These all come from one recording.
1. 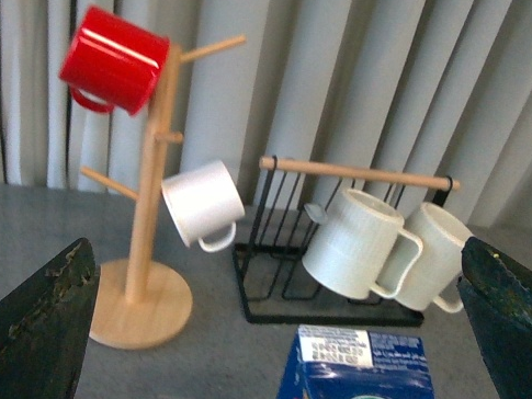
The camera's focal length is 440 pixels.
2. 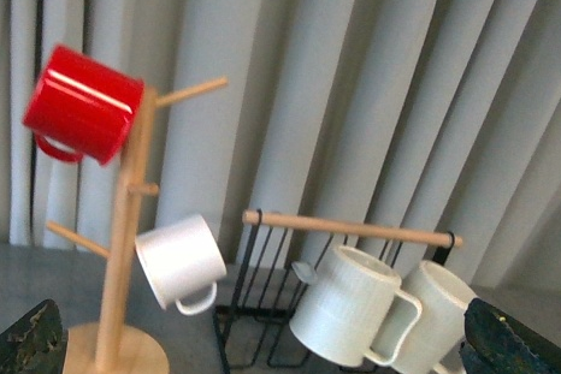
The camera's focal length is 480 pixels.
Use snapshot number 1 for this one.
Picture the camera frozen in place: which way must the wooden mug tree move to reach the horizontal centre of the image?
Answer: right
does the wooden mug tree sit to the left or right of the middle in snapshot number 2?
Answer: left
